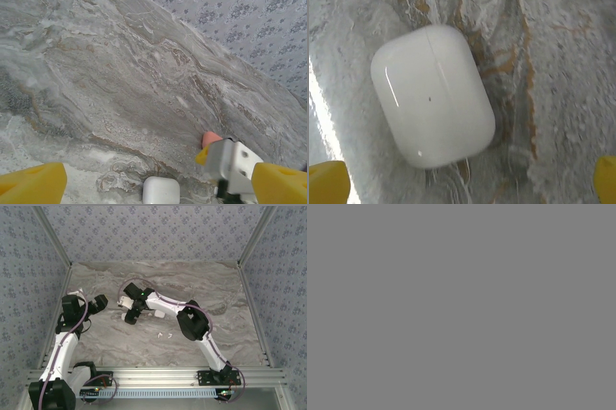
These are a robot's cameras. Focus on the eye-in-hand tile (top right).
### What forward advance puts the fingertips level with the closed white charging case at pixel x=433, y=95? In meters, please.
0.022 meters or so.

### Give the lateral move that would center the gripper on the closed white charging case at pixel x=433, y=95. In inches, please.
For the closed white charging case at pixel x=433, y=95: 0.6 inches to the left.

